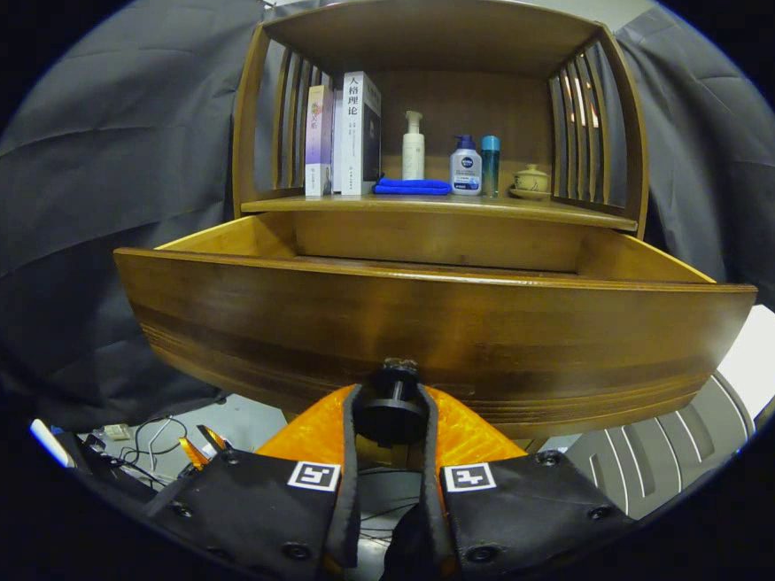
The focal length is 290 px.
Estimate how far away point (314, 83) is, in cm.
48.2
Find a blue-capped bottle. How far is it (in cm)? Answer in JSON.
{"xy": [466, 167], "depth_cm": 50.6}
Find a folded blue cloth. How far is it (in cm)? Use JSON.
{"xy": [412, 184], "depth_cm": 48.7}
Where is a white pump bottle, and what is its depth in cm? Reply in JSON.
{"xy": [412, 147], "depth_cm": 51.4}
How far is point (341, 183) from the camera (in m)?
0.506
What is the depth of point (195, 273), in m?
0.151
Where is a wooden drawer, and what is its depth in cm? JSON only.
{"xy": [434, 324], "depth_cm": 13.6}
